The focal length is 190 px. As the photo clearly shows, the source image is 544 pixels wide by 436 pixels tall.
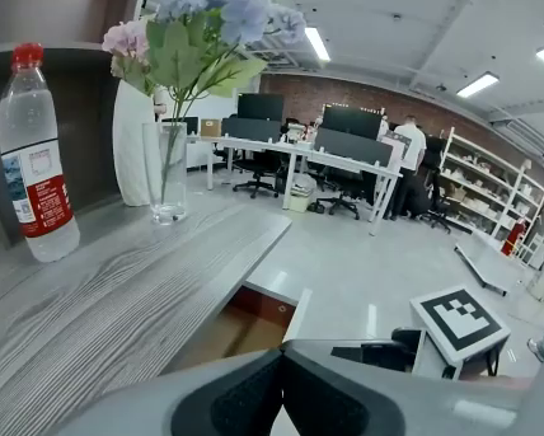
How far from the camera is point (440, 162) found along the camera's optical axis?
3.16 metres

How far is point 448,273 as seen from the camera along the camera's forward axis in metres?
1.59

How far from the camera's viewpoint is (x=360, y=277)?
137.4cm

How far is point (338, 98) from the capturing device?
13.791 feet

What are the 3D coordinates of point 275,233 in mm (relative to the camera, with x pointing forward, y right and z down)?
(264, 4, 21)

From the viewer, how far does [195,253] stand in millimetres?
198

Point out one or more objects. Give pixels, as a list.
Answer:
- upright water bottle (33, 150)
- glass vase (169, 169)

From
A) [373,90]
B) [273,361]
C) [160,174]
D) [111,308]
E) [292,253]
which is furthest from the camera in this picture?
[373,90]

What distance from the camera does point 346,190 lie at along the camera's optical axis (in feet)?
8.17

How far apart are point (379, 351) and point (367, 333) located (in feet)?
3.53

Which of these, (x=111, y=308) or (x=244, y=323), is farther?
(x=244, y=323)

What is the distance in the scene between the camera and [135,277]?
0.15 meters

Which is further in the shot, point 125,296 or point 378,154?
point 378,154

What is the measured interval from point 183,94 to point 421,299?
1.007 feet

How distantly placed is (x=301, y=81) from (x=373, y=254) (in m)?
4.59

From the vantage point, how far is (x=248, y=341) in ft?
0.82

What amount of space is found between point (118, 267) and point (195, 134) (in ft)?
9.52

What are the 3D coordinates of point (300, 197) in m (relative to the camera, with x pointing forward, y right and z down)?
(2.415, 0.357, -0.261)
